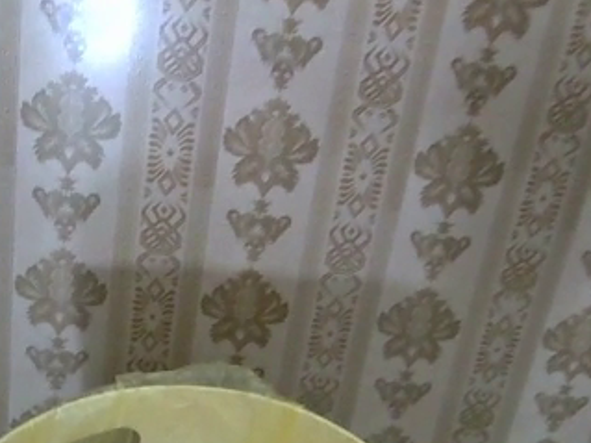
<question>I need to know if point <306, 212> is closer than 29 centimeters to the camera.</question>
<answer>no</answer>
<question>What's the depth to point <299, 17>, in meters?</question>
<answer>0.482</answer>
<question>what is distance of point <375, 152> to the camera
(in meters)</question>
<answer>0.527</answer>
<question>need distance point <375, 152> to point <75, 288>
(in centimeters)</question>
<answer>24.9</answer>
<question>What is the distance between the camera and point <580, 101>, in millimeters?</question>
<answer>525</answer>
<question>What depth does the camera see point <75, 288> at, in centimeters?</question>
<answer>55.0</answer>
